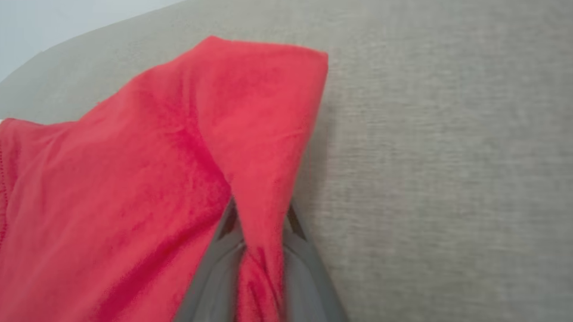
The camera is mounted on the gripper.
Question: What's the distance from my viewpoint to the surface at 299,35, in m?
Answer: Around 0.189 metres

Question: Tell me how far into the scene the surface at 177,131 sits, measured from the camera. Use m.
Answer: Around 0.125 metres

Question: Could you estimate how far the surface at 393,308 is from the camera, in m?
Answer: Around 0.082 metres

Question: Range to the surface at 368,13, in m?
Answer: Around 0.179 metres

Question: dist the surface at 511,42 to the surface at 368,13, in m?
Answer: Around 0.077 metres

